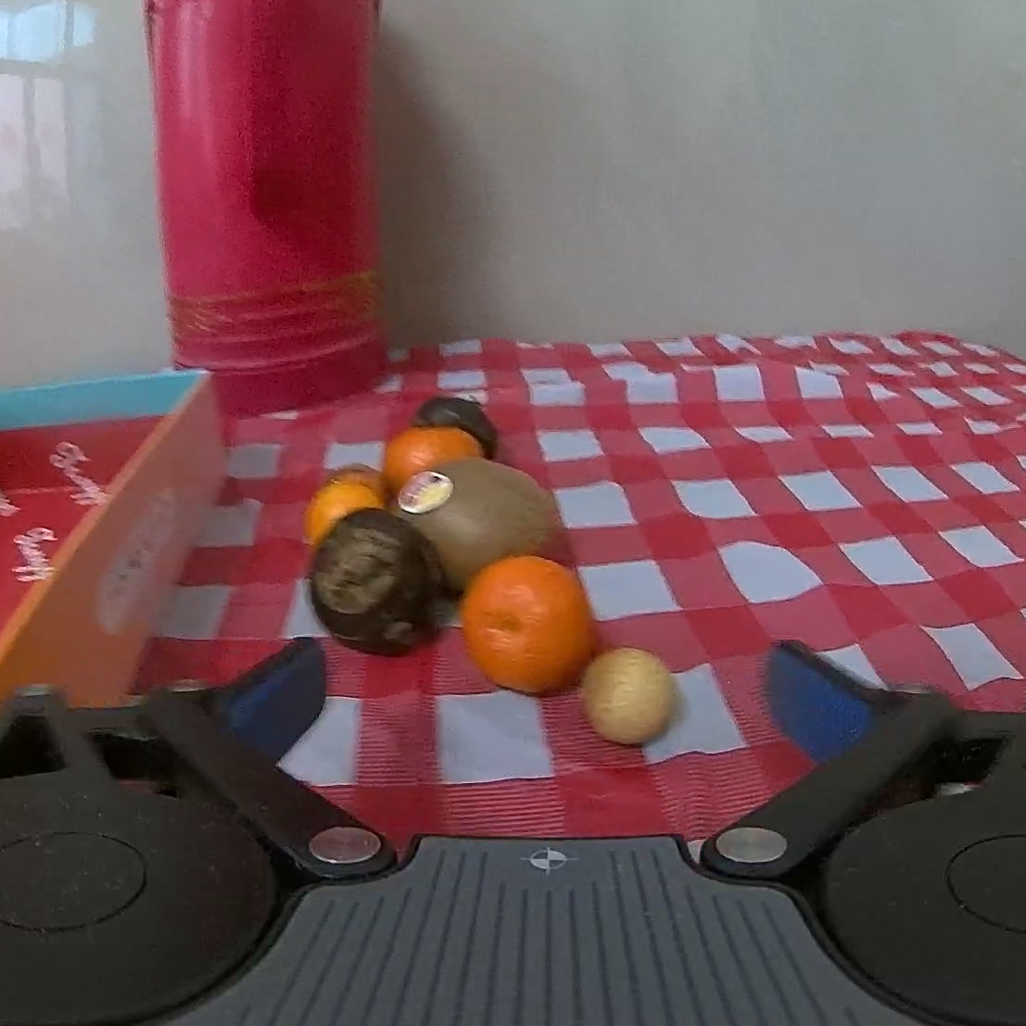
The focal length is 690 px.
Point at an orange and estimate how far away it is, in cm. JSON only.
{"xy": [525, 614], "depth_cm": 18.9}
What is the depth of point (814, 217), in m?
0.550
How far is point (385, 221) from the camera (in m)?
0.503
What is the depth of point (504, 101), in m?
0.477
